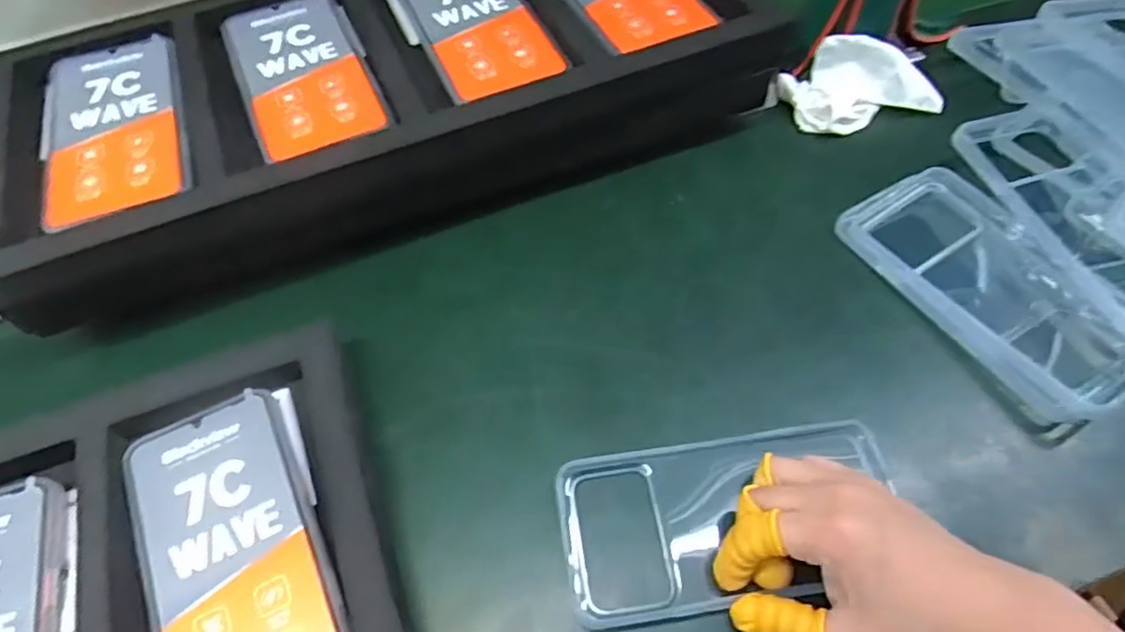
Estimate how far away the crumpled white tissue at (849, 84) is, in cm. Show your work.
Edge pixels: (779, 99), (916, 67)
Real size across the line of sight ≈ 10.0 cm
Size in the image = √((916 − 779)² + (99 − 67)²) = 141 px
Focal length ≈ 660 px
Depth = focal length × real size / size in the image = 660 × 10.0 / 141 = 46.8 cm
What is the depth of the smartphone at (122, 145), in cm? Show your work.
Edge pixels: (171, 40), (45, 231)
Real size across the line of sight ≈ 14.2 cm
Size in the image = √((171 − 45)² + (231 − 40)²) = 229 px
Depth = focal length × real size / size in the image = 660 × 14.2 / 229 = 40.9 cm
